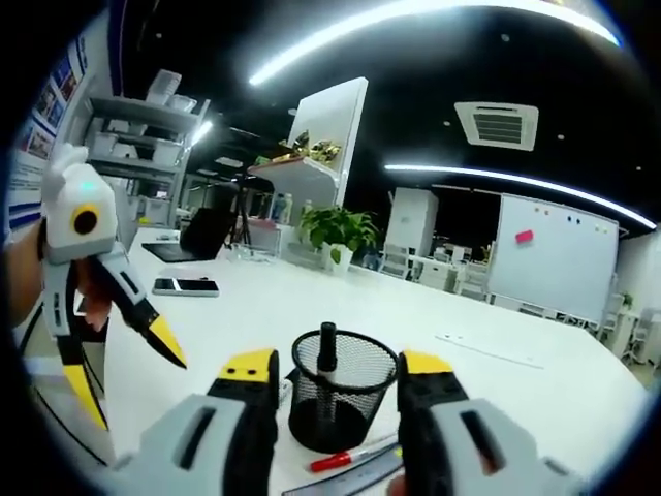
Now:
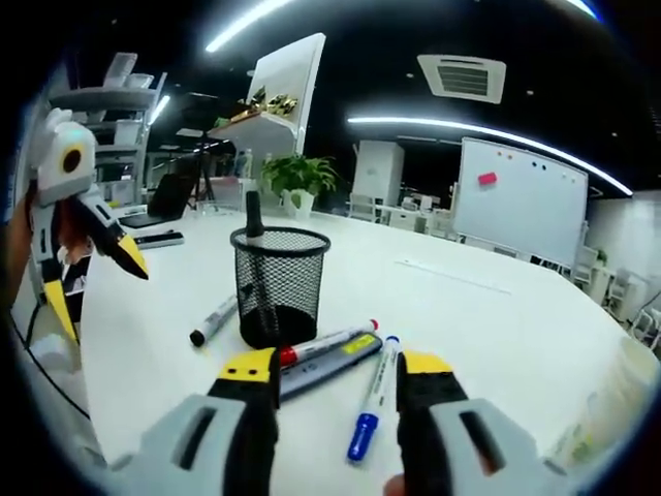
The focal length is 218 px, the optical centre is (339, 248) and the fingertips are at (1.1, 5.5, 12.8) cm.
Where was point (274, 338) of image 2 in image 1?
[328, 437]
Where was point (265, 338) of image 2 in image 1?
[319, 434]
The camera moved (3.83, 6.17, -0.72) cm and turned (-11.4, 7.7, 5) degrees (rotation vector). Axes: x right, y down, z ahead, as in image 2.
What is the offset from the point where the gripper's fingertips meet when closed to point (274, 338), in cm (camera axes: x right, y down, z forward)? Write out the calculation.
In image 1: (328, 437)
Lens distortion: too large to triangulate
Depth by eye ~ 17.0 cm
Right of the camera ~ -5.6 cm
Down from the camera ~ 7.7 cm
Offset = (right, down, depth) - fingertips = (-5.6, 7.7, 17.0) - (1.1, 5.5, 12.8) = (-6.7, 2.2, 4.2) cm
Would closing now pinch that exact spot? no
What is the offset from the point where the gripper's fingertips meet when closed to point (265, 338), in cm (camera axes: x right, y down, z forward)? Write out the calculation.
In image 1: (319, 434)
Lens distortion: too large to triangulate
Depth by eye ~ 16.8 cm
Right of the camera ~ -6.3 cm
Down from the camera ~ 7.7 cm
Offset = (right, down, depth) - fingertips = (-6.3, 7.7, 16.8) - (1.1, 5.5, 12.8) = (-7.4, 2.2, 4.0) cm
Would closing now pinch that exact spot? no
